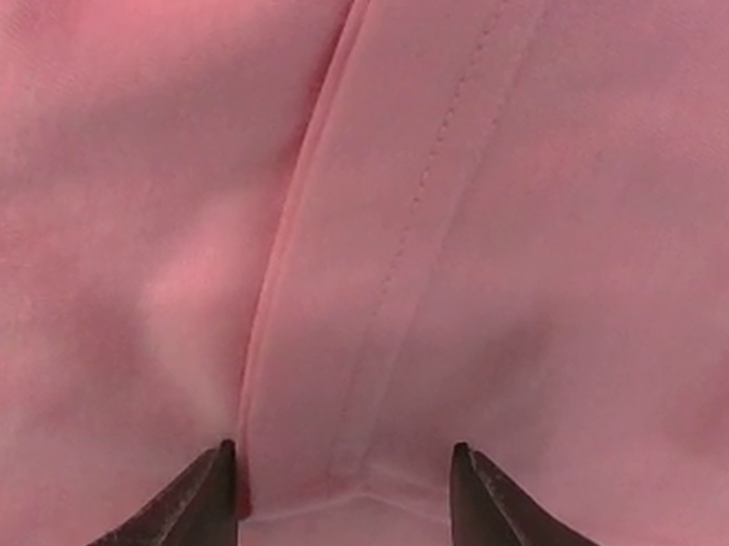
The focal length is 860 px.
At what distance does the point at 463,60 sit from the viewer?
0.381 ft

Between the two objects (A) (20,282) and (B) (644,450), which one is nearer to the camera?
(A) (20,282)

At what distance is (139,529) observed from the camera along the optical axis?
0.346 ft

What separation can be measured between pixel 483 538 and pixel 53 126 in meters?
0.078

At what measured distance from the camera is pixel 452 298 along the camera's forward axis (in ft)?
0.450

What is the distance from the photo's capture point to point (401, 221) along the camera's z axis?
0.129 meters

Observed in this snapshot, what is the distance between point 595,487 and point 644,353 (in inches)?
1.19

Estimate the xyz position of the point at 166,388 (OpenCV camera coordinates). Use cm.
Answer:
(-3.3, 1.9, 14.2)

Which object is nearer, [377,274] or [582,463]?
[377,274]

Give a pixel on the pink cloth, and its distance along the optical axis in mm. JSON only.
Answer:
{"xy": [578, 157], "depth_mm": 129}

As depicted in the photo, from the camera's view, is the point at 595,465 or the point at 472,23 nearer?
the point at 472,23

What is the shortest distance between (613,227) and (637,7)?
3.3 centimetres

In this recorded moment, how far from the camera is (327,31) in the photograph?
0.112 metres

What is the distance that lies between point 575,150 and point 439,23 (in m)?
0.030

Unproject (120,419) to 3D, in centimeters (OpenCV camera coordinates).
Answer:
(-4.1, 2.5, 14.2)

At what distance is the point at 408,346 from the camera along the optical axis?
0.140 m

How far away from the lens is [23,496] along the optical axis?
14.4cm

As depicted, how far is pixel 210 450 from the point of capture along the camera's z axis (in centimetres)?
14.3
